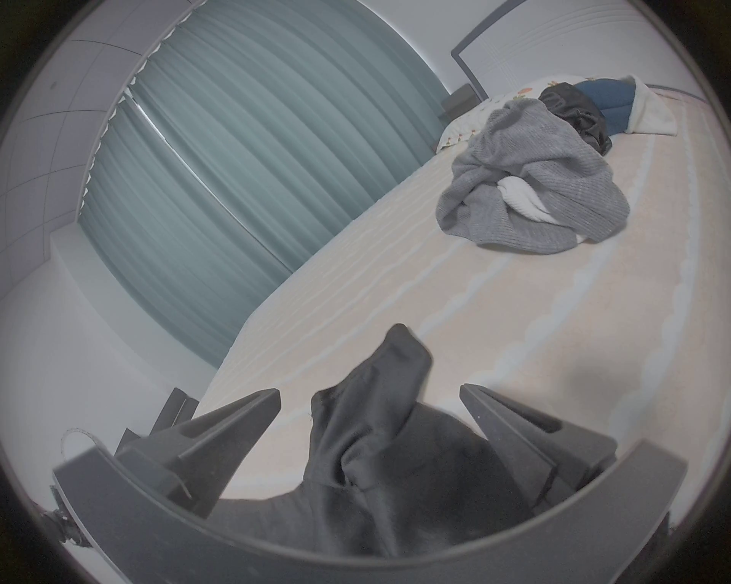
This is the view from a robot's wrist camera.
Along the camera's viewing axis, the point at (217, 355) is 1820 mm out.
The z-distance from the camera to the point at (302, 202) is 1214 mm.
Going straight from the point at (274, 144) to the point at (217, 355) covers 2120 mm.
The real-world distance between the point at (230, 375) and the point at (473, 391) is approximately 700 mm.
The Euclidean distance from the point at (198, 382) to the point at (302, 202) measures 2177 mm.
